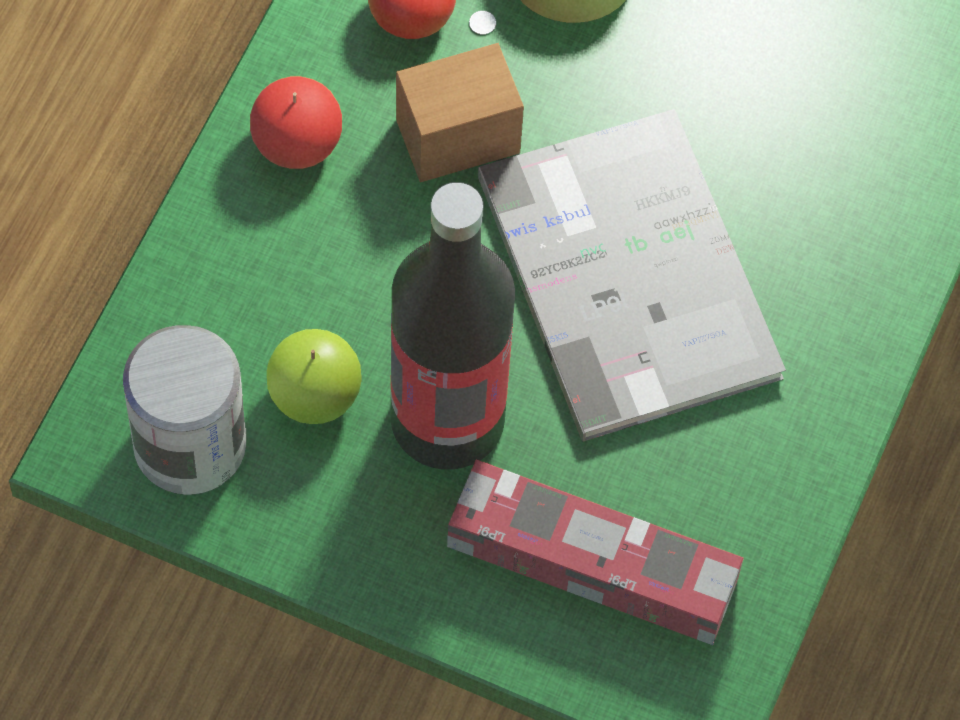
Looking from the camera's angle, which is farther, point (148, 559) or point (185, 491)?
point (148, 559)

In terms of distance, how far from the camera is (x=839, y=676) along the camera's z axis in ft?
9.296

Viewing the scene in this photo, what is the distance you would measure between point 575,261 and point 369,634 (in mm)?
296

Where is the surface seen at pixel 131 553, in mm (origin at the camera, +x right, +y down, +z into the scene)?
(-293, 163, 2863)

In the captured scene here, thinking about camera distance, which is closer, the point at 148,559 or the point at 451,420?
the point at 451,420

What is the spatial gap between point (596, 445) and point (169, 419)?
298 mm

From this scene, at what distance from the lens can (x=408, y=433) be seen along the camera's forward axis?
2213mm

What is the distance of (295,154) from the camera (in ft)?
7.527

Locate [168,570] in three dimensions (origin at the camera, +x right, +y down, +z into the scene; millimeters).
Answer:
(-261, 177, 2857)

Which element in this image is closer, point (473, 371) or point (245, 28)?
point (473, 371)

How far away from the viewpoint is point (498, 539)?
2179mm

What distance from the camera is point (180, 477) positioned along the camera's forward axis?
219.8 centimetres

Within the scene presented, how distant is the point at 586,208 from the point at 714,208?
0.286ft

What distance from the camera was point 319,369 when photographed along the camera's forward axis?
7.240 feet

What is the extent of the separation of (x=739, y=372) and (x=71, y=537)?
2.656 feet

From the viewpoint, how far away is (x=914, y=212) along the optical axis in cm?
233.2

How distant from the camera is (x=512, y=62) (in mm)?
2374
